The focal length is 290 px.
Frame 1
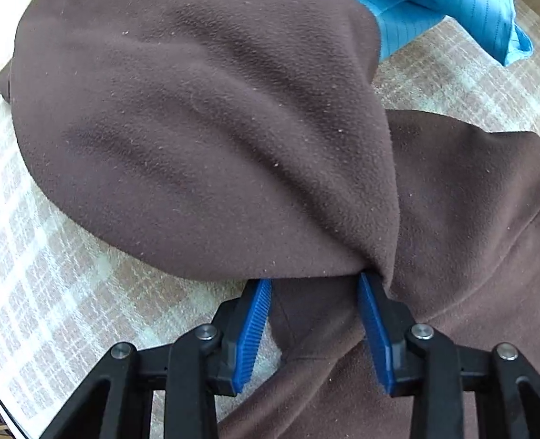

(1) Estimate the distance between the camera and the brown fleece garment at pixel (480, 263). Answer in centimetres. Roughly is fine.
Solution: 10
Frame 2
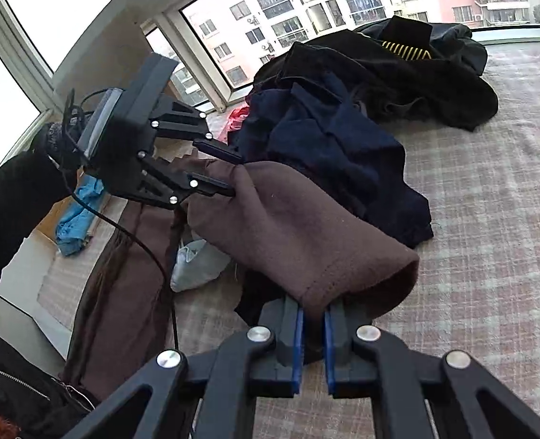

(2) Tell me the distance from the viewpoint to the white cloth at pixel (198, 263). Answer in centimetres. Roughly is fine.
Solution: 40
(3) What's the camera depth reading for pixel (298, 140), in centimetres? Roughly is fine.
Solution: 28
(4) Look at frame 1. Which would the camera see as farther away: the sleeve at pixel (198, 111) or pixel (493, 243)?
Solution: pixel (493, 243)
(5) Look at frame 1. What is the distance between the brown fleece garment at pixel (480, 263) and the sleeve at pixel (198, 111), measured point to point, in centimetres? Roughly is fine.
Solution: 12
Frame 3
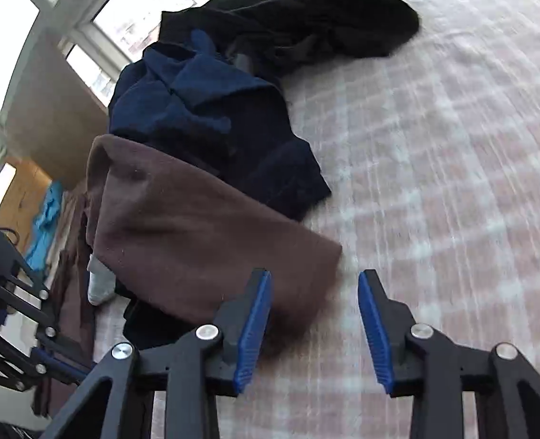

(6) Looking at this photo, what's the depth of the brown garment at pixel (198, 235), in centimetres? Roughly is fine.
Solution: 18
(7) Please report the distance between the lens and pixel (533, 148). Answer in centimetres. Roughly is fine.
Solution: 14
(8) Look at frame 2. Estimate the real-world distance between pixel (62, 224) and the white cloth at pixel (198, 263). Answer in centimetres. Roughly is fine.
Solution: 80
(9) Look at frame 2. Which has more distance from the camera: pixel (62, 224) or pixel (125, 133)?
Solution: pixel (62, 224)
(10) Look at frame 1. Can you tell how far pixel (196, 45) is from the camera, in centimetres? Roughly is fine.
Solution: 7
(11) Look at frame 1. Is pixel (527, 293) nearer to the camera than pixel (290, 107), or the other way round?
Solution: pixel (290, 107)
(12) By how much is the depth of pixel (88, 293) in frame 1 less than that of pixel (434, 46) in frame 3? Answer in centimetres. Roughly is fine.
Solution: 8
